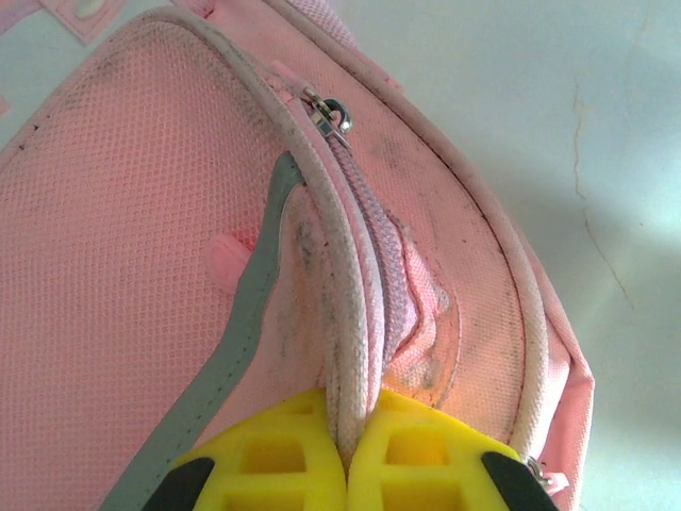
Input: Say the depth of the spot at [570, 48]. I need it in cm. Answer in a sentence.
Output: I'd estimate 33.6 cm.
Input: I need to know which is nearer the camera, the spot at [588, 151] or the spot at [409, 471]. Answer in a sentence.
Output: The spot at [409, 471] is in front.
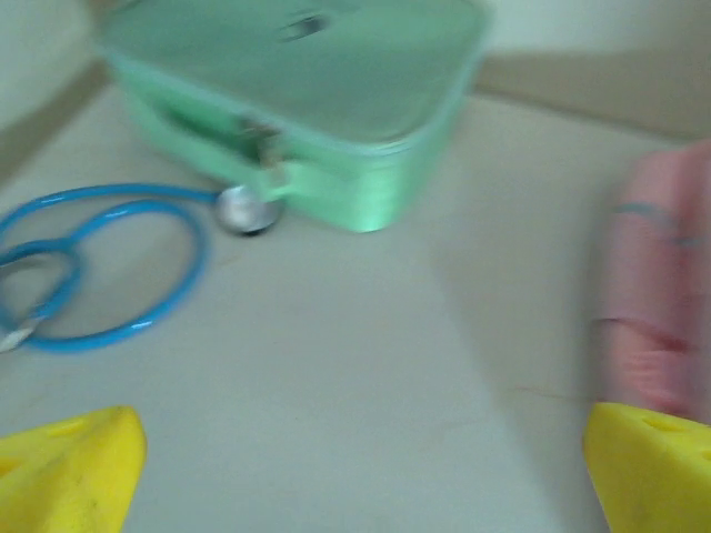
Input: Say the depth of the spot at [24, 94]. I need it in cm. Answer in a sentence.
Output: I'd estimate 38.0 cm.
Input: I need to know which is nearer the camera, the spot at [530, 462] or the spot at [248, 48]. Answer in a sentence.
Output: The spot at [530, 462] is in front.
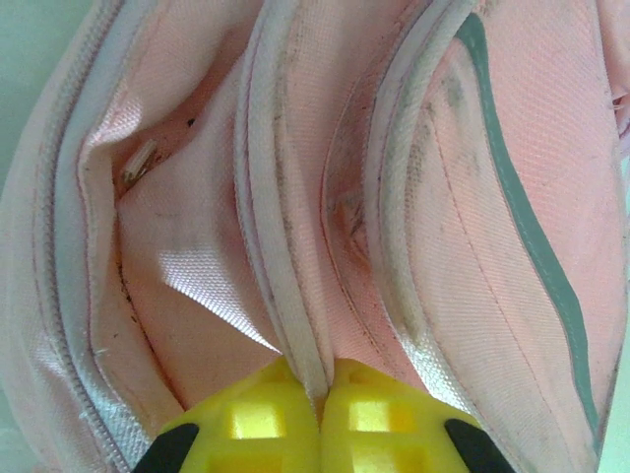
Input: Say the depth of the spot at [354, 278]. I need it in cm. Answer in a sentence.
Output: I'd estimate 10.5 cm.
